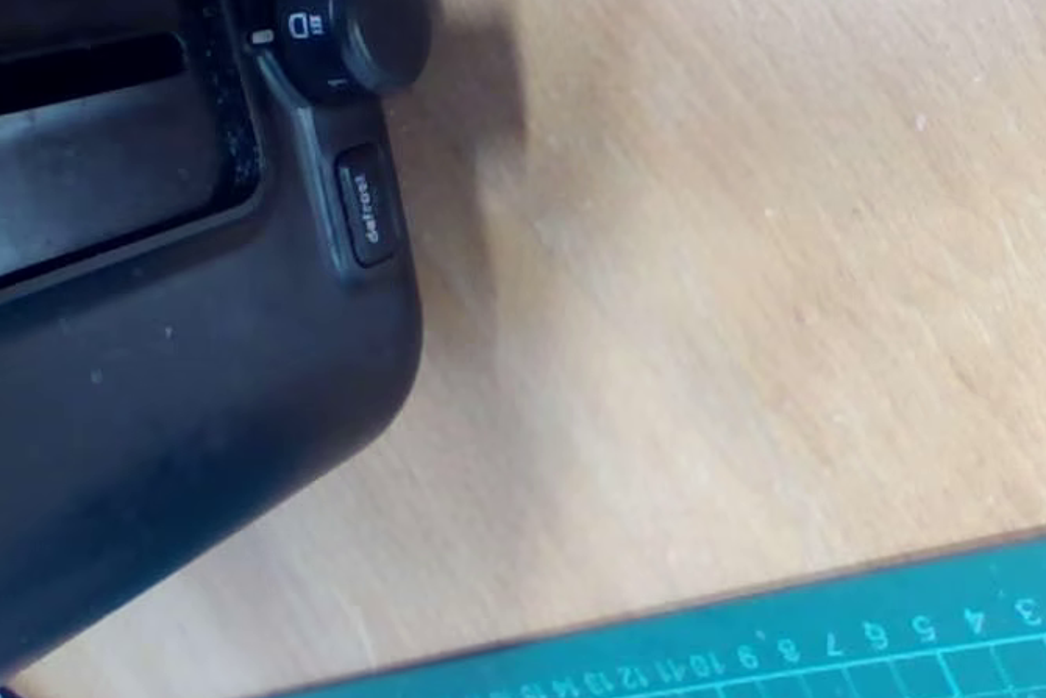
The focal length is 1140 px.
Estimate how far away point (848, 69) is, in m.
0.270
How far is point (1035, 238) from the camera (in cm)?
26.3
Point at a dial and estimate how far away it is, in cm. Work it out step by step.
Pixel: (350, 19)
Endpoints: (273, 29), (428, 15)
Size in the image = √((428 - 273)² + (29 - 15)²) = 156 px
True size ≈ 3.8 cm
Depth = focal length × true size / size in the image = 1140 × 3.8 / 156 = 27.8 cm
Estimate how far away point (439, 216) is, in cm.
34.5
